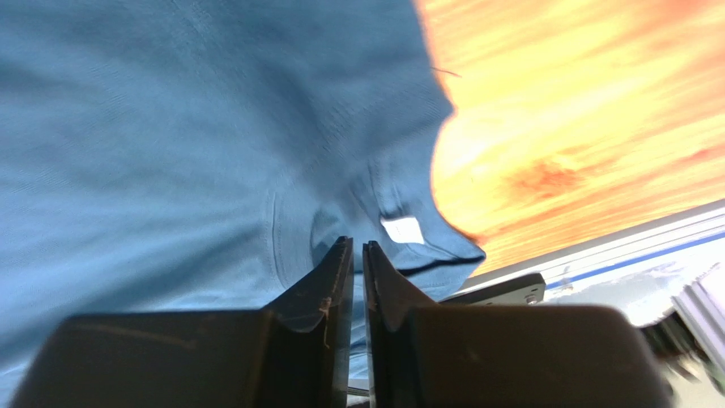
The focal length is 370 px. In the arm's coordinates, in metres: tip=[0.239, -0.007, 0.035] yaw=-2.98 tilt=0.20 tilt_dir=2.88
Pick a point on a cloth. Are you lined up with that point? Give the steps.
Cloth: at (220, 123)
Where the gripper would land: (345, 192)
Gap right in the image ≈ -0.040 m
Gap up in the image ≈ 0.049 m
Image right, in the arm's axes = (cos(yaw), sin(yaw)) = (cos(-2.98), sin(-2.98)) = (-0.987, -0.161)
Image up, in the arm's axes = (-sin(yaw), cos(yaw)) = (0.161, -0.987)
Move = gap right × image right + gap up × image up = -0.040 × (-0.987, -0.161) + 0.049 × (0.161, -0.987) = (0.047, -0.042) m
Goal = tip + move = (0.239, -0.007) + (0.047, -0.042) = (0.286, -0.049) m
Length of the move = √(0.047² + (-0.042)²) = 0.063 m
Lined up (within 0.02 m)? 0.063 ≥ 0.02, so no
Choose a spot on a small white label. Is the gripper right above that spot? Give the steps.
Small white label: at (401, 227)
Where the gripper would land: (345, 192)
Gap right in the image ≈ 0.028 m
Gap up in the image ≈ -0.039 m
Image right, in the arm's axes = (cos(yaw), sin(yaw)) = (cos(-2.98), sin(-2.98)) = (-0.987, -0.161)
Image up, in the arm's axes = (-sin(yaw), cos(yaw)) = (0.161, -0.987)
Move = gap right × image right + gap up × image up = 0.028 × (-0.987, -0.161) + (-0.039) × (0.161, -0.987) = (-0.034, 0.034) m
Goal = tip + move = (0.239, -0.007) + (-0.034, 0.034) = (0.205, 0.027) m
Length of the move = √((-0.034)² + 0.034²) = 0.048 m
Lined up (within 0.02 m)? 0.048 ≥ 0.02, so no
